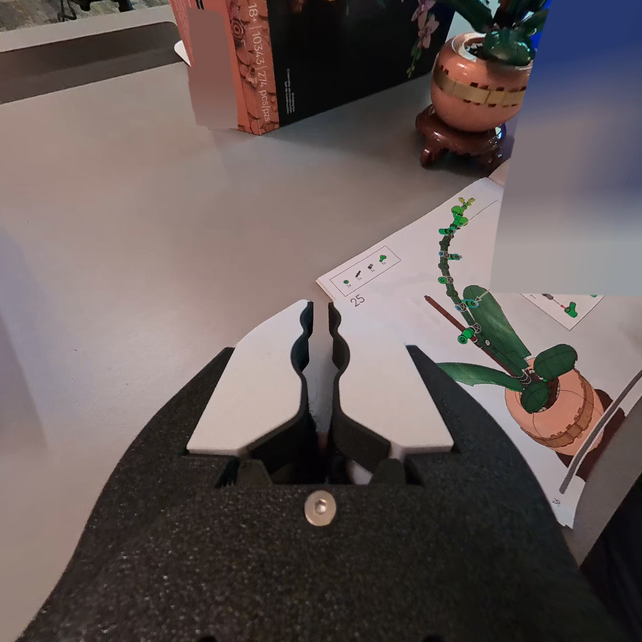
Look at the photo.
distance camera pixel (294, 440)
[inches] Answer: 2.8 in.
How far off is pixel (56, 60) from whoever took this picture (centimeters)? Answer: 32.4 cm.
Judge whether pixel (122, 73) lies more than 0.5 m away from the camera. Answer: No.
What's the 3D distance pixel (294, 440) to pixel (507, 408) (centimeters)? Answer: 13.8 cm.
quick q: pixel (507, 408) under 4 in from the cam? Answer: No.
